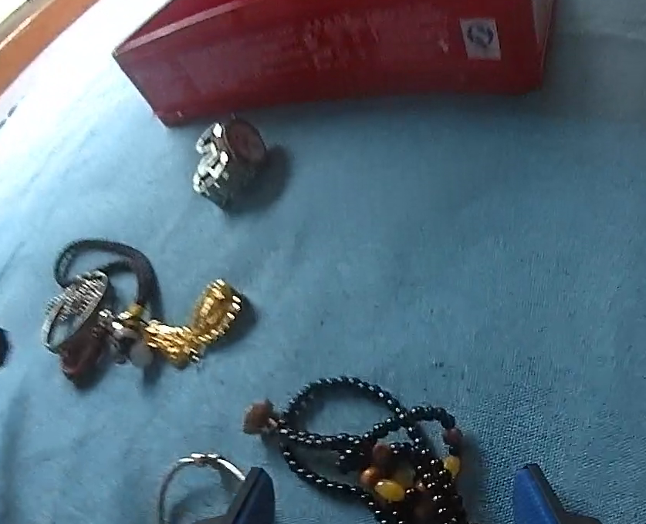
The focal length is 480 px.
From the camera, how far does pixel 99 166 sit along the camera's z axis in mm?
328

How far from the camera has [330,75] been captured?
0.758 feet

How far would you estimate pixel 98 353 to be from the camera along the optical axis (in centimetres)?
20.7

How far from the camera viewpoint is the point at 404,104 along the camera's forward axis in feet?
0.724

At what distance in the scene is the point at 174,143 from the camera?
0.292 metres

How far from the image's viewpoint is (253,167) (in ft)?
0.732

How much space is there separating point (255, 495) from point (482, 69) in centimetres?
19.1

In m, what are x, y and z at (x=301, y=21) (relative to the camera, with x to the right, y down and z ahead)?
(-0.014, -0.117, 0.209)

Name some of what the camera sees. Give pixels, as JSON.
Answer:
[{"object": "dark bead necklace", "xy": [415, 521]}]

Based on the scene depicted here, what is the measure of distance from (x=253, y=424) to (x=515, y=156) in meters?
0.140

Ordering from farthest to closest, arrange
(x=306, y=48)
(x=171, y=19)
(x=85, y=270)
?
(x=171, y=19) > (x=85, y=270) > (x=306, y=48)

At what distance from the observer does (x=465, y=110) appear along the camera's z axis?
20.2 cm

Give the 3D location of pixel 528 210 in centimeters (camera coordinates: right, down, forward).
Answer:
(7.2, -2.0, 15.8)

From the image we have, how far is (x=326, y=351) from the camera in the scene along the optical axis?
15.8cm

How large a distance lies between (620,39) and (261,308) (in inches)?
9.05

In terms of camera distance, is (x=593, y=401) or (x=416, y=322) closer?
(x=593, y=401)

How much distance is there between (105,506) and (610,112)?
0.878 ft

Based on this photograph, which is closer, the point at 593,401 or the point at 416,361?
the point at 593,401
